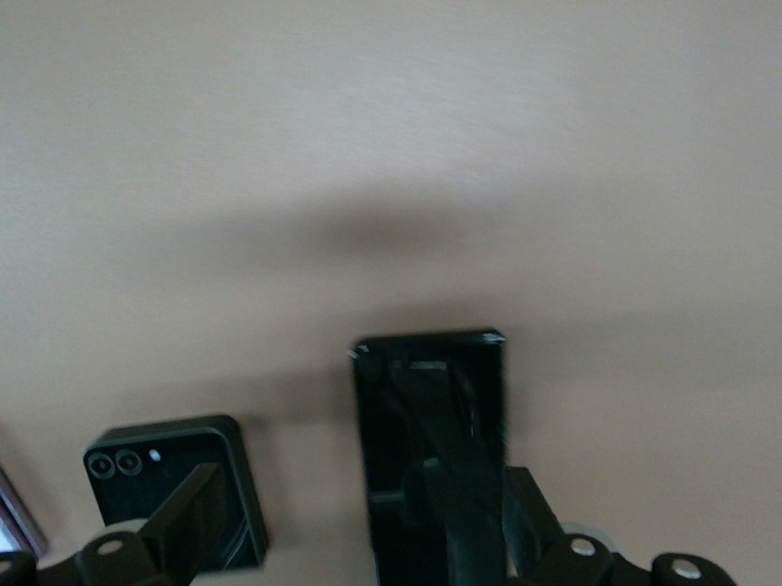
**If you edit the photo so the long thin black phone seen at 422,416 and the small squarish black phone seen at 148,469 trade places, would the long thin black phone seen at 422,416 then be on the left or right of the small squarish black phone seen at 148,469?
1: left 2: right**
1

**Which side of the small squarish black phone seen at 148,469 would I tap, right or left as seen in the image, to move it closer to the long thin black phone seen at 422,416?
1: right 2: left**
2

